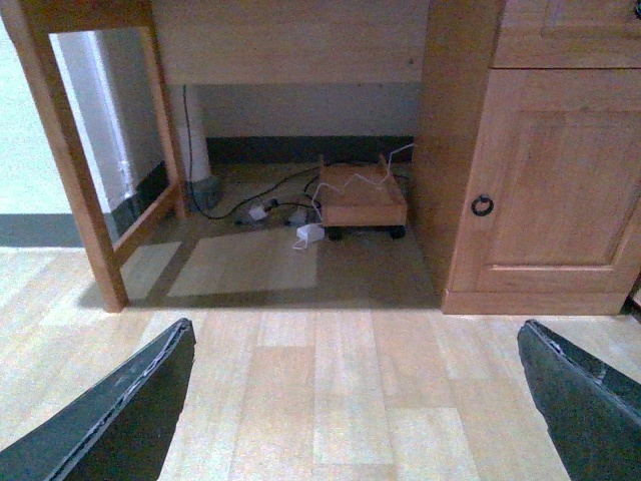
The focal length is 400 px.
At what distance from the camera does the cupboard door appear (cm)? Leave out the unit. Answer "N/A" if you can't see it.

76.5

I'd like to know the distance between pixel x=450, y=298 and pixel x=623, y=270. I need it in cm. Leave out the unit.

37.6

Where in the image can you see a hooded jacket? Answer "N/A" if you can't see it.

N/A

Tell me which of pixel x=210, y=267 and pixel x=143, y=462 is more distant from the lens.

pixel x=210, y=267

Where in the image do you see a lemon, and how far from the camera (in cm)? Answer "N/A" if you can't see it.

N/A

